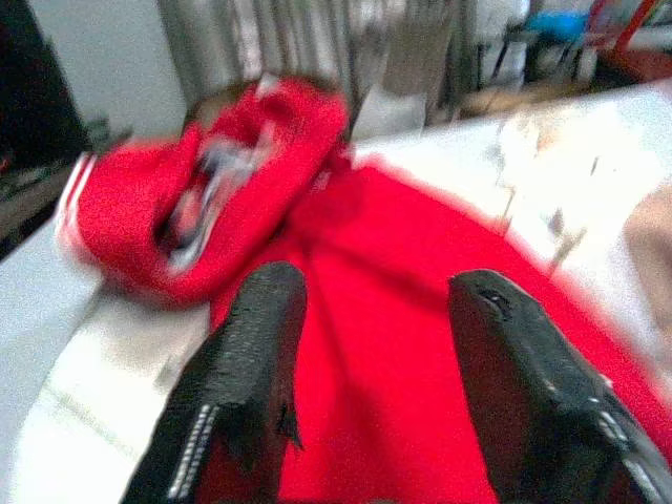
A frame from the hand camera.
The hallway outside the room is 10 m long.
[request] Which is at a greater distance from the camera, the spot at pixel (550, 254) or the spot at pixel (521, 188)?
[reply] spot at pixel (521, 188)
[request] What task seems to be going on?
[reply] Folding or handling a garment.
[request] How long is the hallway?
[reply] The hallway is 10 m long.
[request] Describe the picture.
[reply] A blurry view shows two dark gripper fingers over a red piece of clothing, partly bunched up, on a pale surface in a cluttered room.
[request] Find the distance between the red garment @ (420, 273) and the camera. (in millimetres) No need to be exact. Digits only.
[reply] 220
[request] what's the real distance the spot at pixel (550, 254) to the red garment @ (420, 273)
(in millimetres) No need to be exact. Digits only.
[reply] 76
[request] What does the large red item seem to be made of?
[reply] It seems to be made of soft fabric.
